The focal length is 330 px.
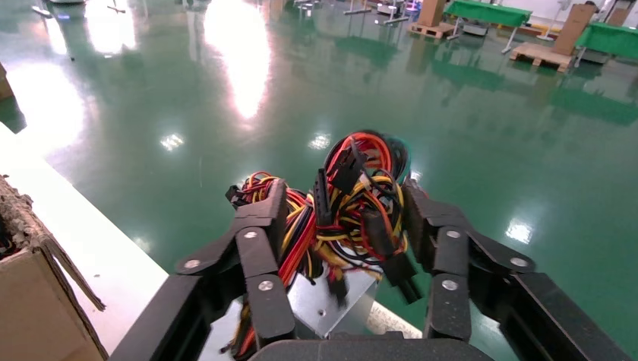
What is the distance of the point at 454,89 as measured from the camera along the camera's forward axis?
3.786 meters

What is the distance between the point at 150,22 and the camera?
436.1 cm

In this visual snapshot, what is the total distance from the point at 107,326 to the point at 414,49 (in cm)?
532.8

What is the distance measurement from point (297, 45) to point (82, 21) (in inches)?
102.11

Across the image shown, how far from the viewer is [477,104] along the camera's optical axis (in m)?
3.501

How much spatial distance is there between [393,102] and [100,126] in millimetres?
2458

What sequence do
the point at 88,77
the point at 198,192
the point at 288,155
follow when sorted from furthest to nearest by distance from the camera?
the point at 88,77, the point at 288,155, the point at 198,192

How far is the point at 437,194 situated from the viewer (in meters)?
2.127

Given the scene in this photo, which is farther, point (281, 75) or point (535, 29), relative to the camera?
point (535, 29)

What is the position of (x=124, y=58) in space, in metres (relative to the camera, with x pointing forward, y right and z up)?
(3.244, -1.900, 1.186)

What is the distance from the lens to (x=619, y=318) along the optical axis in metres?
1.524

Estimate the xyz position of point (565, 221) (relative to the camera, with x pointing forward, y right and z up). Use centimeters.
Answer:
(207.7, 157.7, -26.3)

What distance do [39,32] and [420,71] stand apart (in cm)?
427.6

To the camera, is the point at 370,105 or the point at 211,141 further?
the point at 370,105

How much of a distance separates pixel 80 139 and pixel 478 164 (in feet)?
9.051

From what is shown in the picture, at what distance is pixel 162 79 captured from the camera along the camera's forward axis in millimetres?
2982

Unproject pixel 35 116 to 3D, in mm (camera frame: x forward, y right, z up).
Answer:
(2237, -1908, 429)

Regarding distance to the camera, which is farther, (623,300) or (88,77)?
(88,77)

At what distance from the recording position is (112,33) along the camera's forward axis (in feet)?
12.431

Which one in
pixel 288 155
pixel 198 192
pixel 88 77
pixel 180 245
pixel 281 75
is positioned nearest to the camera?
pixel 180 245

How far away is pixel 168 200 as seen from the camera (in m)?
1.769

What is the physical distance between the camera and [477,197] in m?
2.165

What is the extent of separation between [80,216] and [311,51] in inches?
157.24
